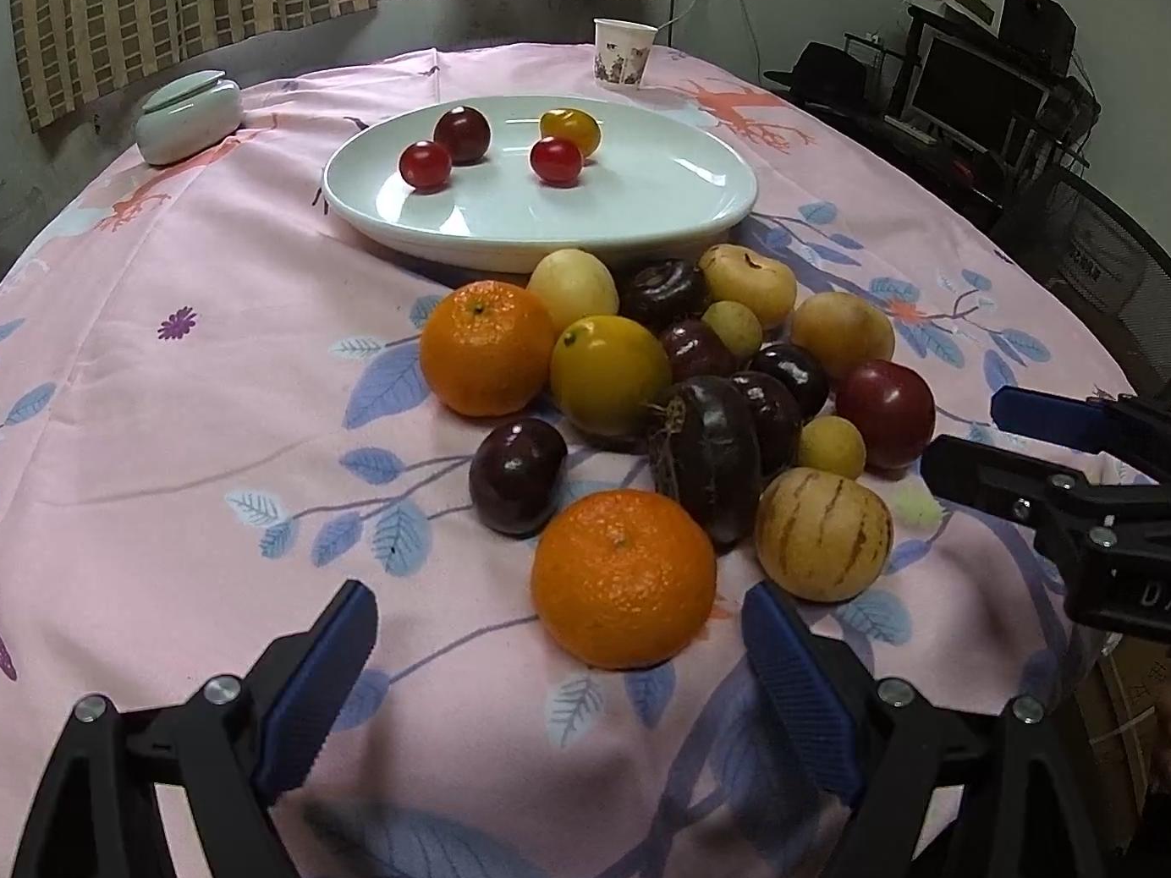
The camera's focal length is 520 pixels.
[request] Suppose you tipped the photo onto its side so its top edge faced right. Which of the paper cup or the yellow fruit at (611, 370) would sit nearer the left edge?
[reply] The yellow fruit
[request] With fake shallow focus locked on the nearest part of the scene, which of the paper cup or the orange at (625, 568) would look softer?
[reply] The paper cup
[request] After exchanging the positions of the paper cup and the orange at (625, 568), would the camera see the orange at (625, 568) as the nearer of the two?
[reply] No
